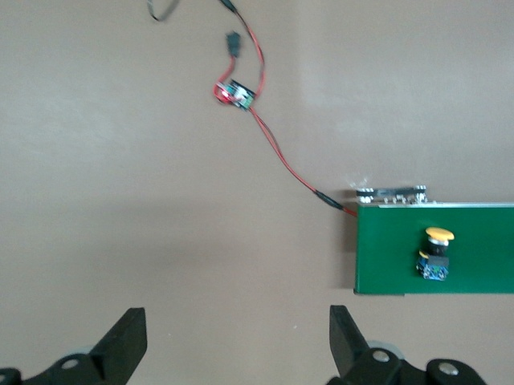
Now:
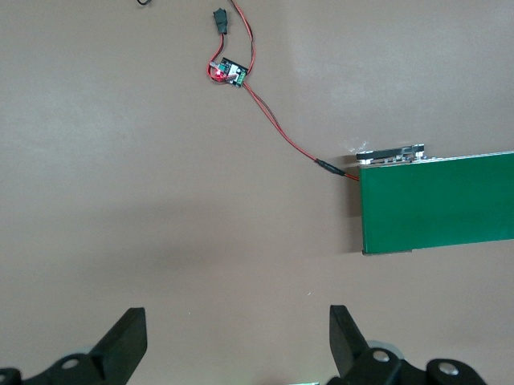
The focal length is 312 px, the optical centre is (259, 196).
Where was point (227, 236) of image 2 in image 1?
[217, 259]
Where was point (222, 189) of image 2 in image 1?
[216, 211]
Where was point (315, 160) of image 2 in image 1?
[314, 191]
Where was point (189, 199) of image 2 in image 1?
[181, 217]
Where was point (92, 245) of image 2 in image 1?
[78, 253]
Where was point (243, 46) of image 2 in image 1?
[253, 70]
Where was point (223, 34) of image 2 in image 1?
[234, 57]
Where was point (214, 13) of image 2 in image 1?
[228, 36]
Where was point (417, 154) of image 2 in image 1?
[418, 196]
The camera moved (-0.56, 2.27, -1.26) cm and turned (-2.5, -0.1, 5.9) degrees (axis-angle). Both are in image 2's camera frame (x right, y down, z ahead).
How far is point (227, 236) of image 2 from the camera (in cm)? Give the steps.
In image 1: (217, 259)
Lens distortion: small
Without the rotation = (217, 259) rotated by (2.5, 0.1, -5.9) degrees = (224, 249)
Disparity in y = 249 - 236 = 13 px
Pixels from centre = 249 - 196 = 53 px
Depth = (focal length · move down - pixels from centre · move ahead) / disparity = (312 · 2.27 - 53 · (-1.26)) / 13 = (708.24 - (-66.78)) / 13 = 775.02 / 13 = 59.6 cm
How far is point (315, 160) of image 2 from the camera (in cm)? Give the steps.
In image 1: (314, 191)
Lens distortion: small
Without the rotation = (314, 191) rotated by (2.5, 0.1, -5.9) degrees = (313, 172)
Disparity in y = 172 - 160 = 12 px
Pixels from centre = 172 - 196 = -24 px
Depth = (focal length · move down - pixels from centre · move ahead) / disparity = (312 · 2.27 - (-24) · (-1.26)) / 12 = (708.24 - 30.24) / 12 = 678 / 12 = 56.5 cm
